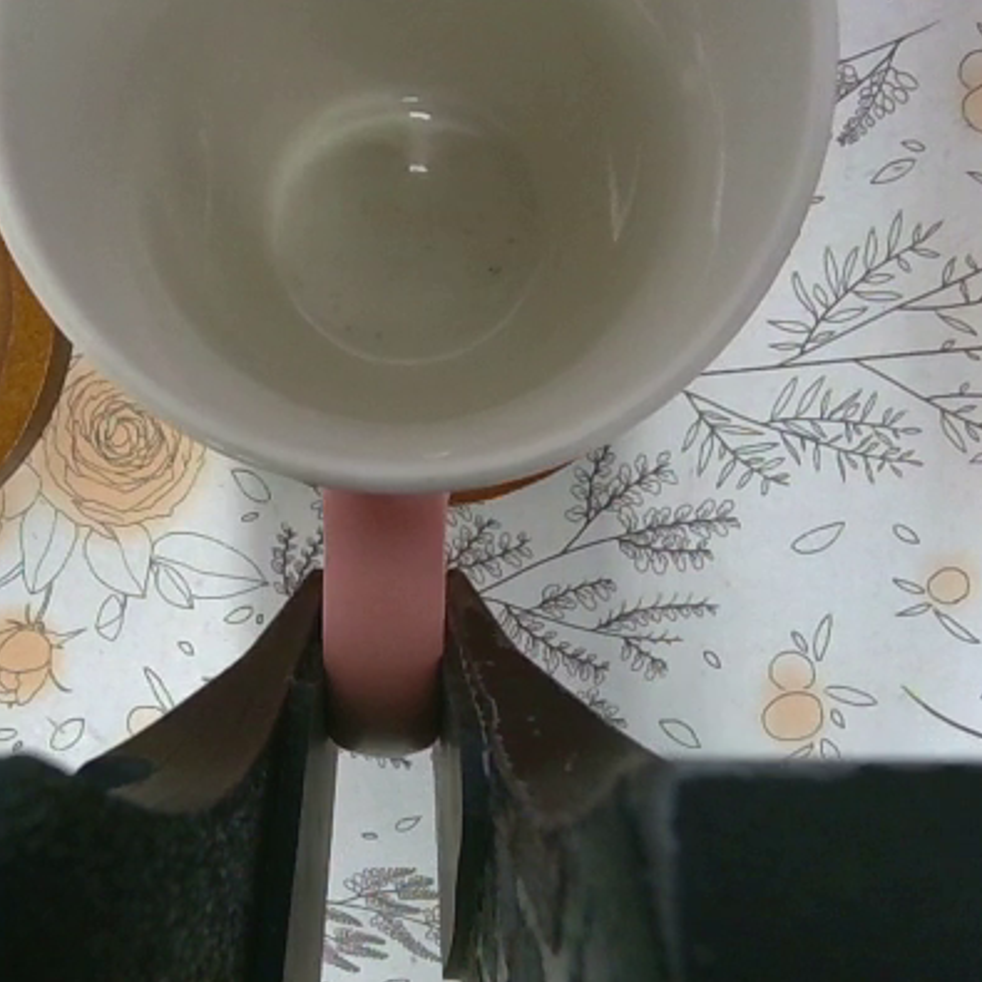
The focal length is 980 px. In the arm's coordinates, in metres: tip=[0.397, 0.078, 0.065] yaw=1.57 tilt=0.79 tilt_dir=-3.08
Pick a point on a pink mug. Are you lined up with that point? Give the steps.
Pink mug: pixel (401, 167)
Going straight down, the gripper lands at: (387, 592)
Gap right in the image ≈ 0.001 m
Gap up in the image ≈ 0.067 m
Image right, in the arm's axes = (cos(yaw), sin(yaw)) = (cos(1.57), sin(1.57)) = (0.001, 1.000)
Image up, in the arm's axes = (-sin(yaw), cos(yaw)) = (-1.000, 0.001)
Move = gap right × image right + gap up × image up = 0.001 × (0.001, 1.000) + 0.067 × (-1.000, 0.001) = (-0.067, 0.001) m
Goal = tip + move = (0.397, 0.078) + (-0.067, 0.001) = (0.330, 0.079) m
Distance to move = √((-0.067)² + 0.001²) = 0.067 m
Lined up (within 0.02 m)? 0.067 ≥ 0.02, so no
